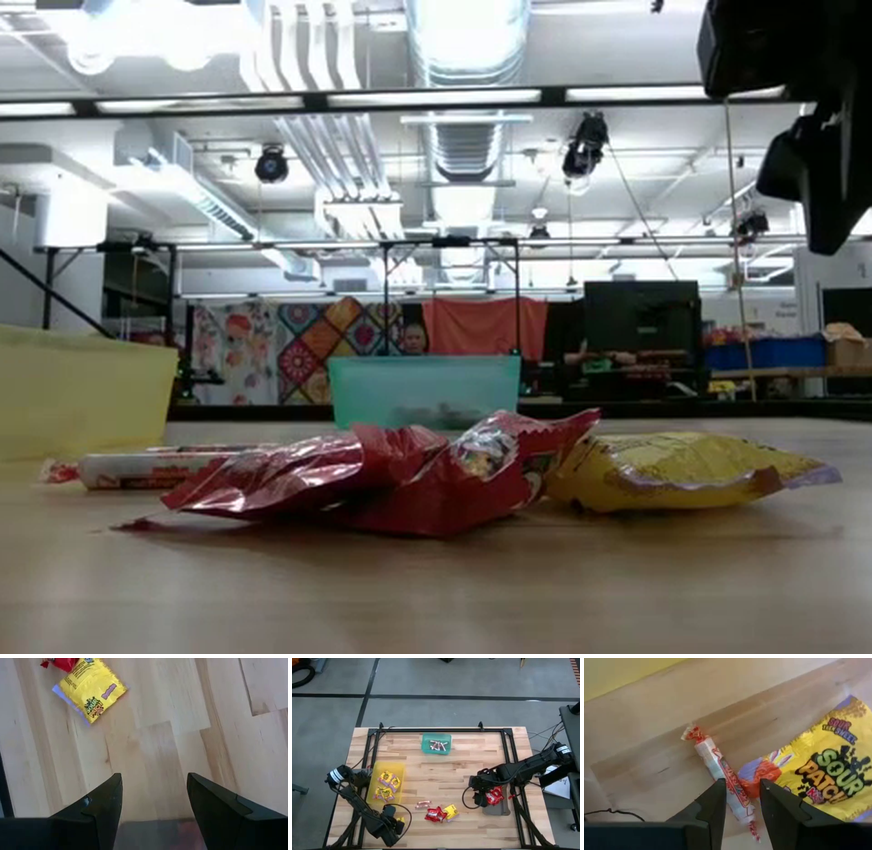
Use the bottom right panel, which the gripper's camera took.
Which direction, left or right, aligns the end effector with the yellow packet seen at [824, 773]?

right

left or right for the pinkish twisted roll seen at [724, 776]

left

